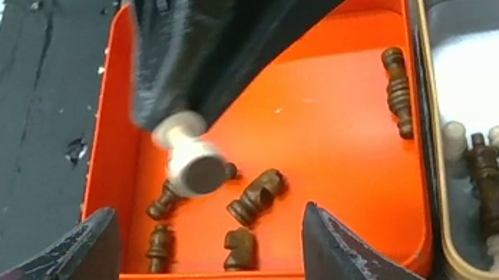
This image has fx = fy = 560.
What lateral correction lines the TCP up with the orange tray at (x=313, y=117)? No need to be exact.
Right by 2 in.
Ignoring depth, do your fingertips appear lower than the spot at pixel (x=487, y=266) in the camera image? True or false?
False.
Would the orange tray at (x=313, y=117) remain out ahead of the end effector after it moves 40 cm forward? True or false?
False.
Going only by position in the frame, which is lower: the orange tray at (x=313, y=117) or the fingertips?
The fingertips.
